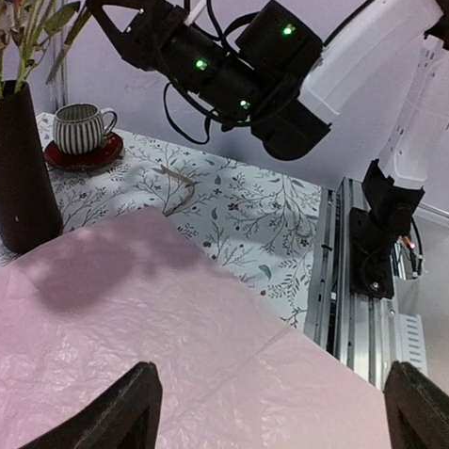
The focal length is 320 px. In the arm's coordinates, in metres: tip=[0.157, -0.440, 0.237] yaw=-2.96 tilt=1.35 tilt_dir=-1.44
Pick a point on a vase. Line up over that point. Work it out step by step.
Vase: at (21, 195)
Where the gripper would land: below the image
Error right in the image ≈ -0.275 m
Error up in the image ≈ 0.209 m
Image right, in the arm's axes = (cos(yaw), sin(yaw)) = (cos(-2.96), sin(-2.96)) = (-0.984, -0.181)
Image up, in the arm's axes = (-sin(yaw), cos(yaw)) = (0.181, -0.984)
Move = error right × image right + error up × image up = -0.275 × (-0.984, -0.181) + 0.209 × (0.181, -0.984) = (0.308, -0.156) m
Goal = tip + move = (0.157, -0.440) + (0.308, -0.156) = (0.465, -0.596) m
Length of the move = √(0.308² + (-0.156)²) = 0.345 m
Lined up to begin with (within 0.02 m)? 0.345 ≥ 0.02, so no
